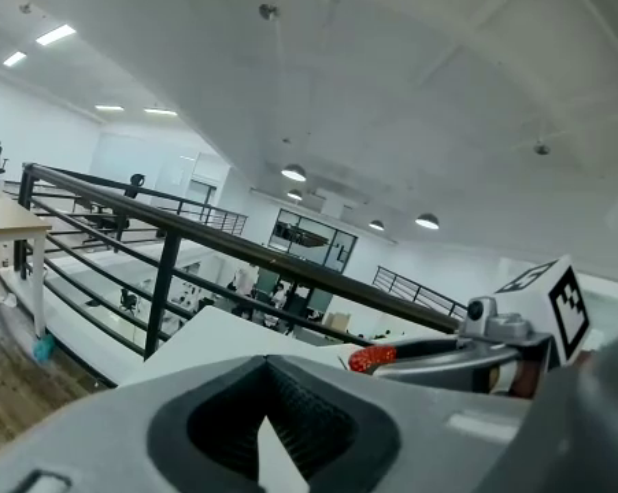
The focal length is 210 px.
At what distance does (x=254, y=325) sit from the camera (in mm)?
659

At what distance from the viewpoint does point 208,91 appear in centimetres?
248.0

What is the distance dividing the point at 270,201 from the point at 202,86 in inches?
212.85

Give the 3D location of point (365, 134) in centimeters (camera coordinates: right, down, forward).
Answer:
(129.8, -243.1, 433.7)

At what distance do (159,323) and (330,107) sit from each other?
4.473 m

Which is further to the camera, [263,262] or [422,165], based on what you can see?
[422,165]

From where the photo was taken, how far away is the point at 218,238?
739 mm

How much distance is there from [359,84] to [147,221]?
382.3 centimetres

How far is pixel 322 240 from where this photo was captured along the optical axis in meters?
8.326

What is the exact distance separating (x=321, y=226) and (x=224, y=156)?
15.690 feet

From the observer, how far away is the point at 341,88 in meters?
3.203

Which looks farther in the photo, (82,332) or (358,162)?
(358,162)

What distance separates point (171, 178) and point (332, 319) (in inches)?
293.28

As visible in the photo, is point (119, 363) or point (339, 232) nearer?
point (119, 363)

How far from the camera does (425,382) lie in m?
0.102

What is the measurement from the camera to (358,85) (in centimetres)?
306.0

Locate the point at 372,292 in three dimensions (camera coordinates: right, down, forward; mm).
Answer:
(249, 176, 804)

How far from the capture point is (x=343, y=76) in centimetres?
293.0

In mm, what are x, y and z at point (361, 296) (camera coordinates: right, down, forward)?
(204, 190, 795)

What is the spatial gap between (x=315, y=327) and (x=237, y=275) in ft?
23.454

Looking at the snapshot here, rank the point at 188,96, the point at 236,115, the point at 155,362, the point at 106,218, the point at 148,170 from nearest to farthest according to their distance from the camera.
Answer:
the point at 155,362
the point at 106,218
the point at 188,96
the point at 236,115
the point at 148,170

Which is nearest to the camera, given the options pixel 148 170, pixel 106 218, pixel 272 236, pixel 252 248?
pixel 252 248

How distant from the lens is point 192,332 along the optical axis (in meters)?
0.477
